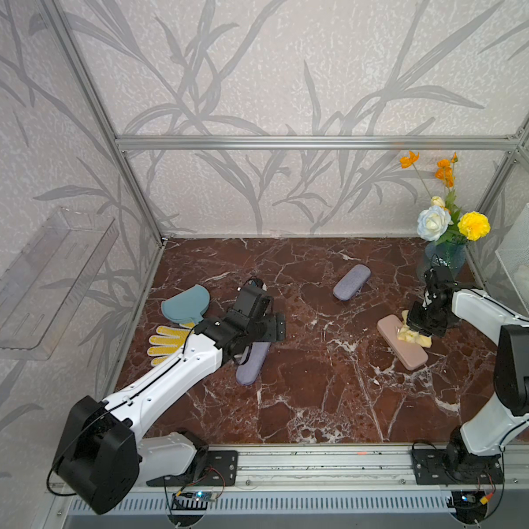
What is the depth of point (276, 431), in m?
0.808
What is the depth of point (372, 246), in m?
1.216
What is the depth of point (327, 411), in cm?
83.4
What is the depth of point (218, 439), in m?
0.796
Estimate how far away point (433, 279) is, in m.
0.793
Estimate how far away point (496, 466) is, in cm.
75.0
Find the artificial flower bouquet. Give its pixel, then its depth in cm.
(466, 227), 84.1 cm
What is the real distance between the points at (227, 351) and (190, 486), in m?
0.383
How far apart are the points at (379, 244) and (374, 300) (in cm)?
25.4
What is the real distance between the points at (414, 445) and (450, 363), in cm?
26.4
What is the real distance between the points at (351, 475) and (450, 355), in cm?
43.2
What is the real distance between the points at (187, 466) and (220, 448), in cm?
18.0
